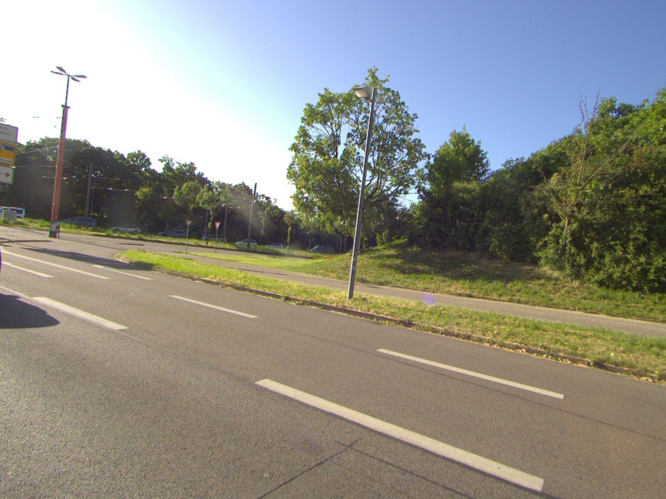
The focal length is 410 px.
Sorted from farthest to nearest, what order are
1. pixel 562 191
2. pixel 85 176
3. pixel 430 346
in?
pixel 85 176 > pixel 562 191 > pixel 430 346

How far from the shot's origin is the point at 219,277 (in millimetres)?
14891

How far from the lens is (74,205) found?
7269 centimetres

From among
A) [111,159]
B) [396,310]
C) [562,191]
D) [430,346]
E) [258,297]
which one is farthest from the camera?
[111,159]

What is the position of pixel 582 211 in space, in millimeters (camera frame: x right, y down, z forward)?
(10688, -1584, 17402)

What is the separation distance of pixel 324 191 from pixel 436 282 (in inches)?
397

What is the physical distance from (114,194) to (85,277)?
6350cm

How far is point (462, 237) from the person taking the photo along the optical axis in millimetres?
21887

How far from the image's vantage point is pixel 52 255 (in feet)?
59.9

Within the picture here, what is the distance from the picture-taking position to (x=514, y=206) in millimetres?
20887

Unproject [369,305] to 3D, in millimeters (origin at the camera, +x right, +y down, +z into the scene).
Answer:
(1025, 1521, 11619)

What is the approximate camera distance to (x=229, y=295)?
39.9ft

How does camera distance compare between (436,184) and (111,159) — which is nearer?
(436,184)

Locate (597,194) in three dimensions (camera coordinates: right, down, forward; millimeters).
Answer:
(10408, -2079, 15968)

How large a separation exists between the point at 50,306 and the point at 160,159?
258ft

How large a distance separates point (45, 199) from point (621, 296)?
254 ft

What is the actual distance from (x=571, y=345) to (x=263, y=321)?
21.4 ft

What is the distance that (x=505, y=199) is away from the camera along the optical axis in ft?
68.2

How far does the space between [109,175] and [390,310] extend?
227 feet

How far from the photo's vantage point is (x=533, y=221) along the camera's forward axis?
1964 centimetres

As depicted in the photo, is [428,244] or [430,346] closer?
[430,346]

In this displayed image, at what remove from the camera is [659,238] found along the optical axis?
15.7 m

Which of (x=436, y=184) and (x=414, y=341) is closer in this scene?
(x=414, y=341)
